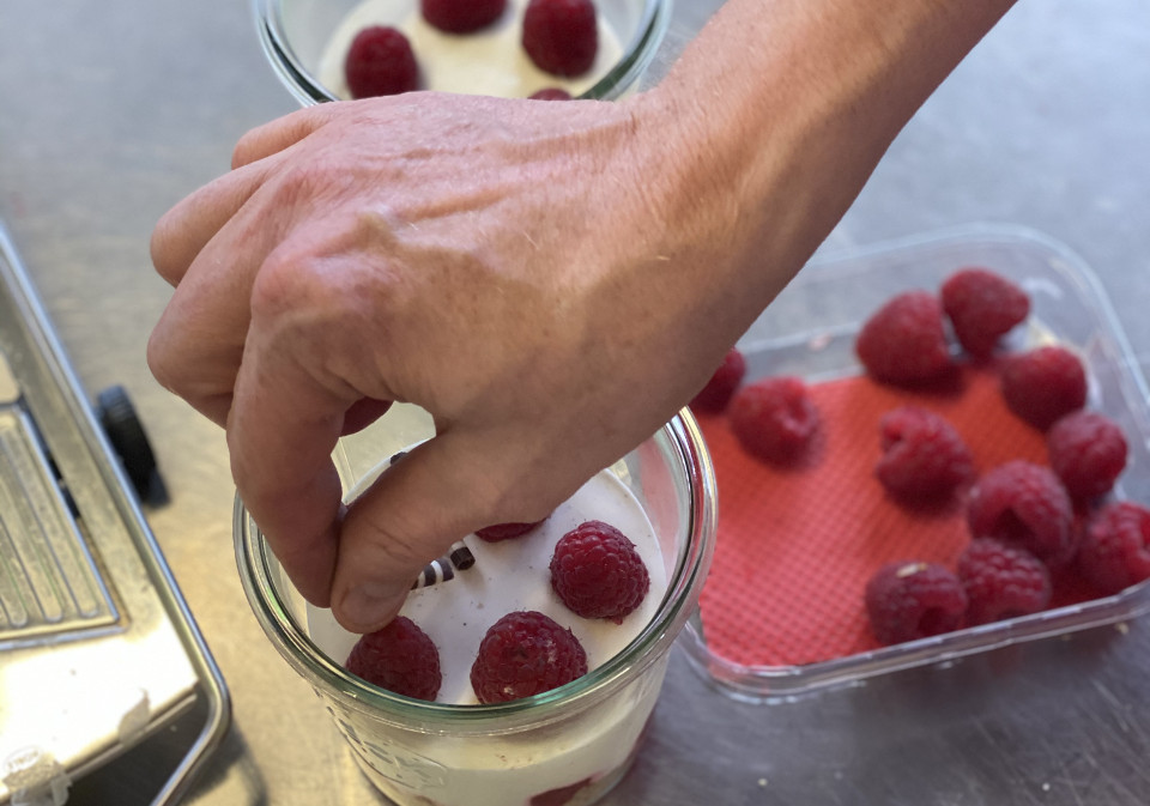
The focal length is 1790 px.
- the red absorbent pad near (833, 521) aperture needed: 92 mm
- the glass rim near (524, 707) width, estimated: 76 mm
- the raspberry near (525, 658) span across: 20 mm
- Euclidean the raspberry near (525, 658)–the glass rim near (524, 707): 13 mm
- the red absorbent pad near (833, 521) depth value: 427 mm
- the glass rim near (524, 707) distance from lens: 303 mm
